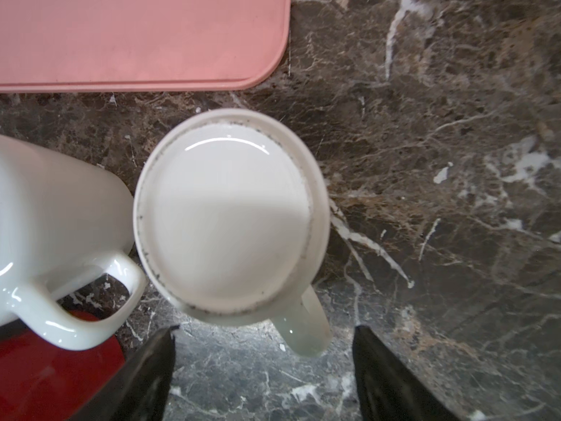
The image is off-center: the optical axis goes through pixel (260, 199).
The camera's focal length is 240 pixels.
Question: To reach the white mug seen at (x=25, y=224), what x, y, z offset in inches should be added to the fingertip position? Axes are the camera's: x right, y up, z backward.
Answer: -4.1, 1.6, -0.5

